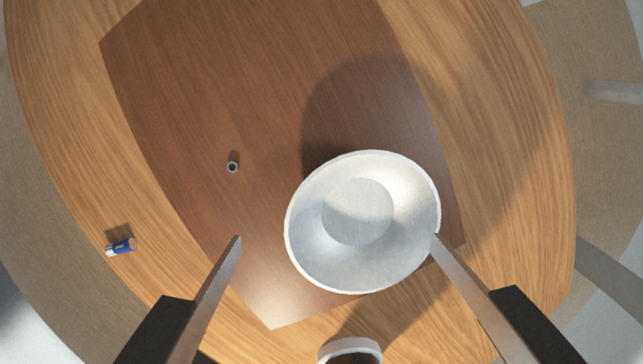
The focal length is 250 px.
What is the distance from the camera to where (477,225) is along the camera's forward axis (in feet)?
0.779

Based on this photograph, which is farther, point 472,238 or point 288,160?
point 472,238

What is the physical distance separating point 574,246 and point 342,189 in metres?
0.464

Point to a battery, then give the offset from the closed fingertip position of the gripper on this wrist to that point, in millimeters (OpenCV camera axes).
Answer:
(120,247), offset (-229, 41, 87)

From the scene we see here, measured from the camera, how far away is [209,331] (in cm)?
26.1

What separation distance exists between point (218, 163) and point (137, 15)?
0.570 ft

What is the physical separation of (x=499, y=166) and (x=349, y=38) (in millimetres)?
199

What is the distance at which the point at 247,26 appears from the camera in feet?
0.558

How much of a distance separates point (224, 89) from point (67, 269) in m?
2.513

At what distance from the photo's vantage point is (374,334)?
0.903 ft

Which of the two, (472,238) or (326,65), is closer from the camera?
(326,65)

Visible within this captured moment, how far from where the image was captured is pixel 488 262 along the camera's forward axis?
0.256 metres

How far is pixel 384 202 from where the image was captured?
8.52 inches

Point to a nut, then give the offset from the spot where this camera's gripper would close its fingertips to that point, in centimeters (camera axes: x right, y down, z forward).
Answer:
(230, 168), offset (-8.5, -4.2, 8.2)

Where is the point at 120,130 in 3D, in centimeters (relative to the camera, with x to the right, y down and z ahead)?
(-19.6, -5.0, 18.5)

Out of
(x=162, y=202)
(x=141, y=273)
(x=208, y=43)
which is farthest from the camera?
(x=141, y=273)

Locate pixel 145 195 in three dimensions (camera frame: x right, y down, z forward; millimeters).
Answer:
(-175, 13, 206)

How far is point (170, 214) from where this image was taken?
213 millimetres

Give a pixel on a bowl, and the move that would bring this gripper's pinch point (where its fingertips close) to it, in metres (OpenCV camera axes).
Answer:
[362, 221], offset (0.028, 0.005, 0.102)

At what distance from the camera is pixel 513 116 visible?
0.204 m
